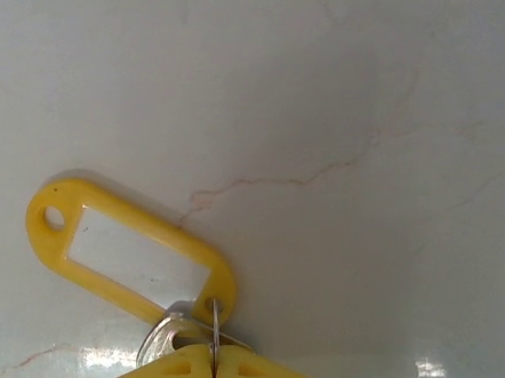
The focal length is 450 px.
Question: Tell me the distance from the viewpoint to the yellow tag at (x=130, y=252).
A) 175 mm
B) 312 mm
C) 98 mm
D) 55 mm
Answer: C

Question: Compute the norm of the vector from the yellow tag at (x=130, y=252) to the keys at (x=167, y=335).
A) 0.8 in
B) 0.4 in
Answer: A

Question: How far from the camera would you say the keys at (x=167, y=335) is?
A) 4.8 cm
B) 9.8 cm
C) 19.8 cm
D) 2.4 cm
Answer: B

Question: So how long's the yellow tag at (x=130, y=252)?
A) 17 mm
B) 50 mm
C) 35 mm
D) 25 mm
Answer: B

